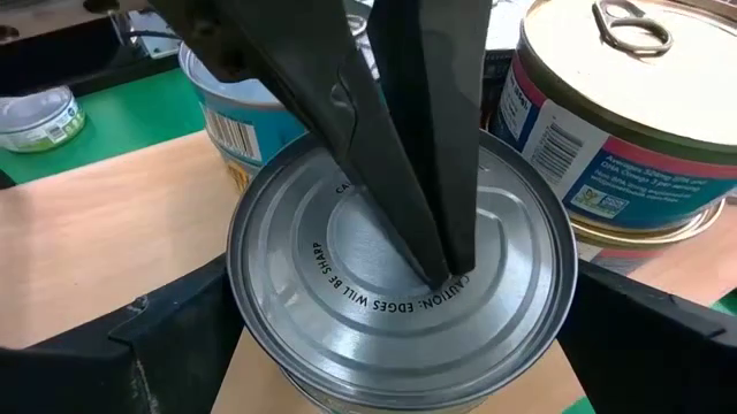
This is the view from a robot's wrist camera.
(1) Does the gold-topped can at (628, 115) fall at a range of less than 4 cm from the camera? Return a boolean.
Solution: false
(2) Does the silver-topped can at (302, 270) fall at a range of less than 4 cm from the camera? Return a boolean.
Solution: false
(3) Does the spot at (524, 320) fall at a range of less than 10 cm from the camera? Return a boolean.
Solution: true
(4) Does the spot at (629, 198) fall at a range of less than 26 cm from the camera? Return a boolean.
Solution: true
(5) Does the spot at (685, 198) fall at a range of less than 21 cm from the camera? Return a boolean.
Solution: true
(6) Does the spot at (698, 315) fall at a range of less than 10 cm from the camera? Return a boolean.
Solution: true
